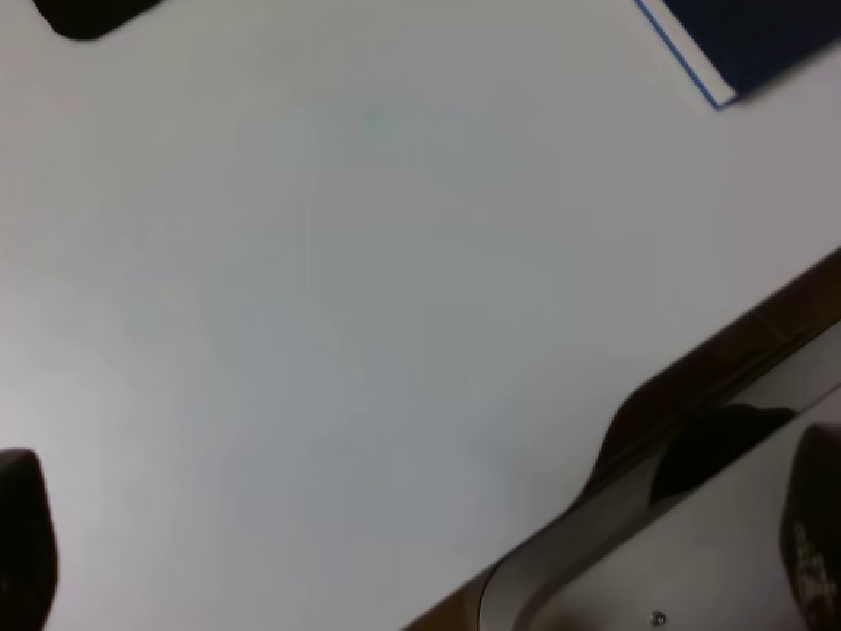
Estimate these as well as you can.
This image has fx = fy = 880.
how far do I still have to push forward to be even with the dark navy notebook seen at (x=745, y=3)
32.2 cm
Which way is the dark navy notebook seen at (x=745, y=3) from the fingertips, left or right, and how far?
16.4 cm to the right
